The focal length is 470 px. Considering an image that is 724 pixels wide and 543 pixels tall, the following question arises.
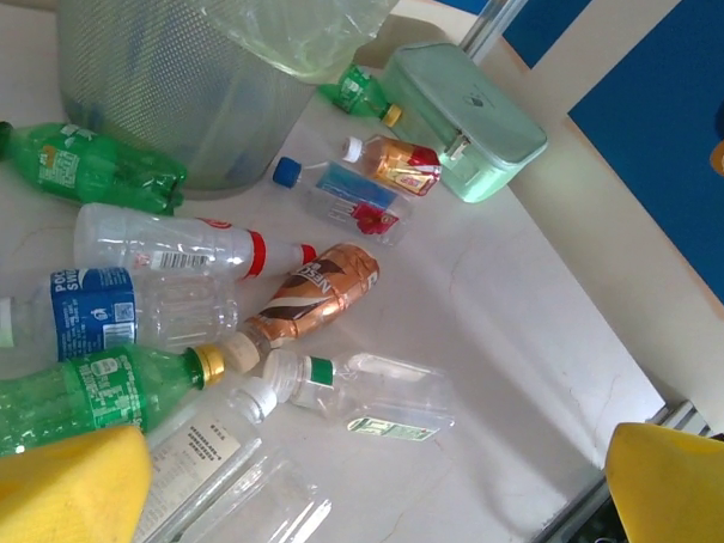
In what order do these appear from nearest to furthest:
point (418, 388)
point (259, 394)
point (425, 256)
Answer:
1. point (259, 394)
2. point (418, 388)
3. point (425, 256)

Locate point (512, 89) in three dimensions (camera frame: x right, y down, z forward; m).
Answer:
(0.284, -0.343, 0.879)

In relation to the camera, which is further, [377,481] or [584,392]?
[584,392]

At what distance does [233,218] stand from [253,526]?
0.950ft

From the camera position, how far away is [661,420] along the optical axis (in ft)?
2.198

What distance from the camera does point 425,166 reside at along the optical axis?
615 mm

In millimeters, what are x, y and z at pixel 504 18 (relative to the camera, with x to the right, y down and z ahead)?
(263, -467, 859)

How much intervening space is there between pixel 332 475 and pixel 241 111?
306mm

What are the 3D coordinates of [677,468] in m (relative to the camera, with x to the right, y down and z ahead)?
(0.049, 0.031, 0.072)

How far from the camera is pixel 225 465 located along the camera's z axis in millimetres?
293

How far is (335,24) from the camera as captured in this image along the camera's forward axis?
1.053 ft

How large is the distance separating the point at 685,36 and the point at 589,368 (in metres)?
0.500

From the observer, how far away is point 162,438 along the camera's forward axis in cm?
28.6

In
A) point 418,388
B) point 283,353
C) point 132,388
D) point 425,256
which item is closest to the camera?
point 132,388

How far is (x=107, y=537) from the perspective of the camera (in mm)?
81

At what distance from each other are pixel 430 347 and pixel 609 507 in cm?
25.8

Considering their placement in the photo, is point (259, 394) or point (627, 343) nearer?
point (259, 394)

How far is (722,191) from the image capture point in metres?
0.656

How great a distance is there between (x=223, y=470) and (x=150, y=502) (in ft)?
0.147

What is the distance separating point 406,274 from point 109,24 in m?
0.370

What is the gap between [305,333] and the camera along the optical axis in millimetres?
411

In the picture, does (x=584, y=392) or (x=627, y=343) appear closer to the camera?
(x=584, y=392)

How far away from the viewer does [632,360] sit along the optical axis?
0.704 meters
